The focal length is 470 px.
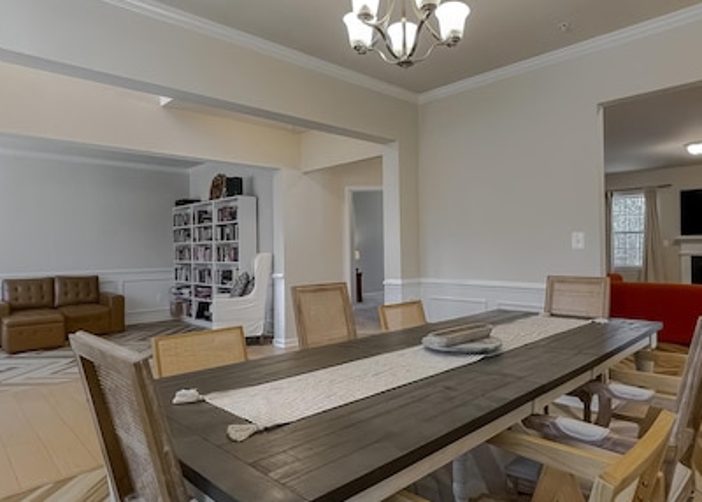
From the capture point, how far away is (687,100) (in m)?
4.39

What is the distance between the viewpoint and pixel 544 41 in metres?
3.24

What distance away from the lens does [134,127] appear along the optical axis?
192 inches

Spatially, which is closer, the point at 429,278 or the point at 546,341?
the point at 546,341

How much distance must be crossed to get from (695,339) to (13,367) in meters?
5.87

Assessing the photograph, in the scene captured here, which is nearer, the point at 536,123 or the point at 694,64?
the point at 694,64

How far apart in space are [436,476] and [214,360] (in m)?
1.13

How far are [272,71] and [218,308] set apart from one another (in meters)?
3.23

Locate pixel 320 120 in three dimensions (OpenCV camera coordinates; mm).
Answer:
(-225, -1010, 3685)

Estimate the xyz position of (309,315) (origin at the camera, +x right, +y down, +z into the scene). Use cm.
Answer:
(-21, 34, 245)

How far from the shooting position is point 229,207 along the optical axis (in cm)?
670

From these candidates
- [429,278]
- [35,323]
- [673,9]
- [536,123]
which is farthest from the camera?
[35,323]

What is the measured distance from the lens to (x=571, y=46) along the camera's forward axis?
331 centimetres

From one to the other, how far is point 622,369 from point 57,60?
3216 mm

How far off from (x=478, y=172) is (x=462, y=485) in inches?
106

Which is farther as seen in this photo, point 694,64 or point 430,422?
point 694,64

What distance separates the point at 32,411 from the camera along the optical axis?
3.60 meters

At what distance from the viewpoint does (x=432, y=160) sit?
4.32 m

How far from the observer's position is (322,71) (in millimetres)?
3678

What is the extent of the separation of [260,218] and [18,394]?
10.9 feet

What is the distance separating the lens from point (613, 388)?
167 centimetres

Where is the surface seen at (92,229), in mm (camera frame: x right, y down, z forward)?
(-3843, -315, 7298)

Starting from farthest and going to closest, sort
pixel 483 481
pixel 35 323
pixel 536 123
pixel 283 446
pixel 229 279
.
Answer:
pixel 229 279 → pixel 35 323 → pixel 536 123 → pixel 483 481 → pixel 283 446
